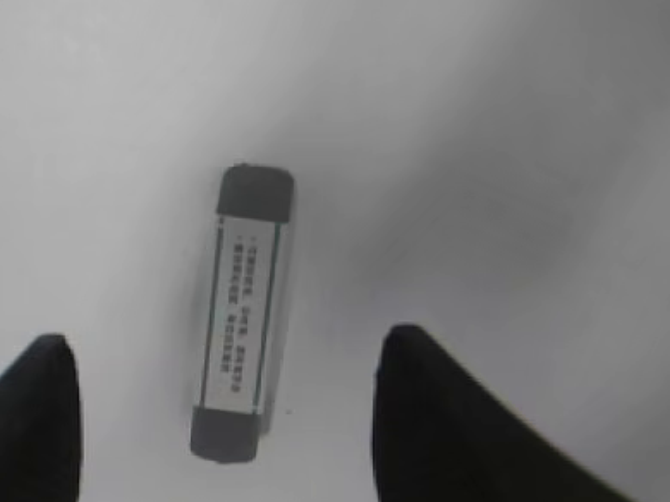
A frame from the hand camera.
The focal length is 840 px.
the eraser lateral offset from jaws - right 0.2 inches
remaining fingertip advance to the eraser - 2.2 inches
